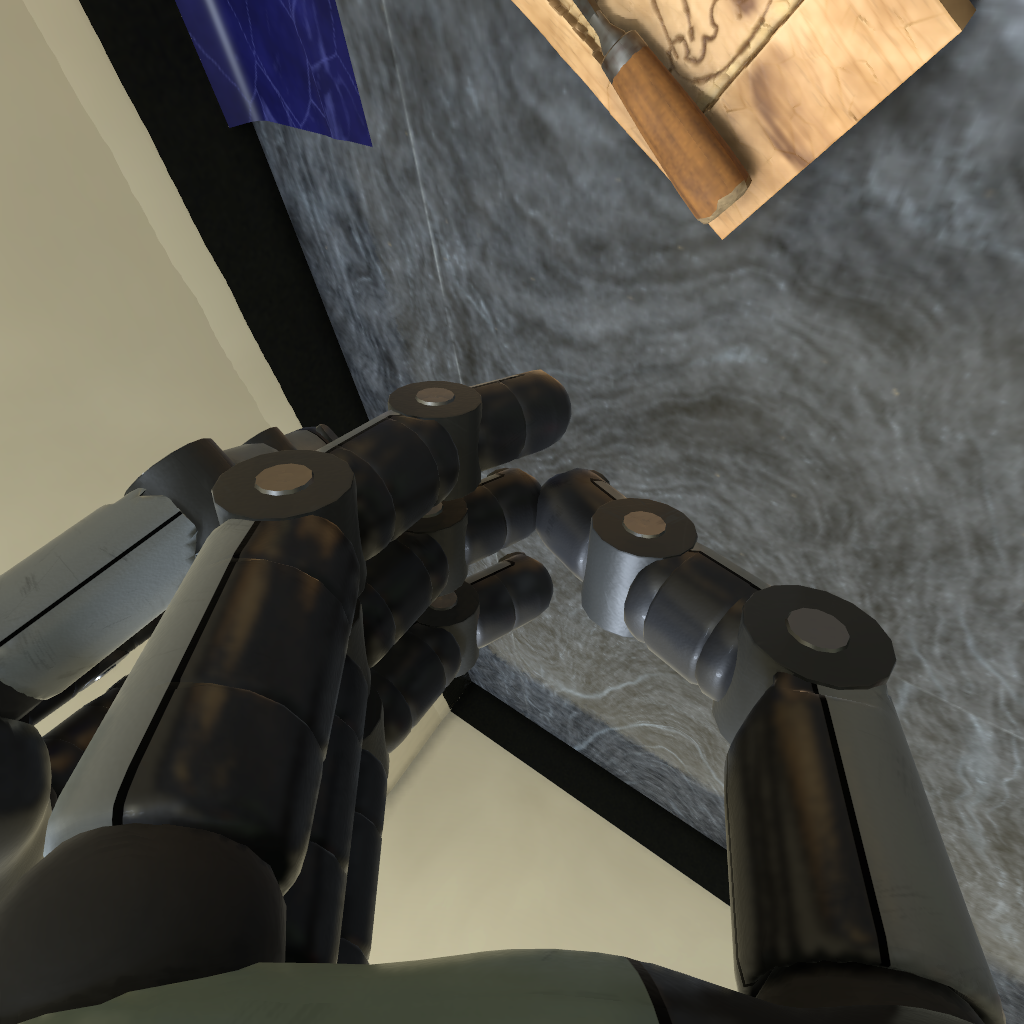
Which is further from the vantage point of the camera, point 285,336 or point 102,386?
point 285,336

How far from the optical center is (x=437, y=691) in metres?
0.12

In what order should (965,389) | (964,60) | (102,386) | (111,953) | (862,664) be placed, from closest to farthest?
(111,953)
(862,664)
(964,60)
(965,389)
(102,386)

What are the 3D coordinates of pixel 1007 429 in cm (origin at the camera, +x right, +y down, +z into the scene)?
(32.3, -5.4, 39.6)

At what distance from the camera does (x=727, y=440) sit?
54.5 cm

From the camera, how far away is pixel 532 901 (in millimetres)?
1528

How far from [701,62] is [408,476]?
0.35 m

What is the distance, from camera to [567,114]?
1.363 feet

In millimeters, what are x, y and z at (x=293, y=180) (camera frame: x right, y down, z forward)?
(-229, -348, 637)

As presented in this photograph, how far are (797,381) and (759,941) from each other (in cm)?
46.5

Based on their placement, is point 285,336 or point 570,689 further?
point 570,689

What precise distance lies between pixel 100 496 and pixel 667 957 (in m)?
1.56

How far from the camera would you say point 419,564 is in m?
0.11

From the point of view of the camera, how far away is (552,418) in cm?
11.3

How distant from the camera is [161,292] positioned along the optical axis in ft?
2.00

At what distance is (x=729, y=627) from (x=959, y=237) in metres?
0.37

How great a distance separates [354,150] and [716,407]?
402 mm

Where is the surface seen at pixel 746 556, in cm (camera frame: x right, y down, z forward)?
(25.0, 4.7, 64.8)

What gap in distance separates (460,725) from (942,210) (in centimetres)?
171.5

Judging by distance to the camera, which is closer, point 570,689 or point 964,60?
point 964,60

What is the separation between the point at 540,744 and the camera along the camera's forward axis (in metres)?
1.75

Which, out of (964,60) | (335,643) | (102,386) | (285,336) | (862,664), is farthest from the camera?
(285,336)

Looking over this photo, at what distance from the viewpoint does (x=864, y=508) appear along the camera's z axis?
1.673ft
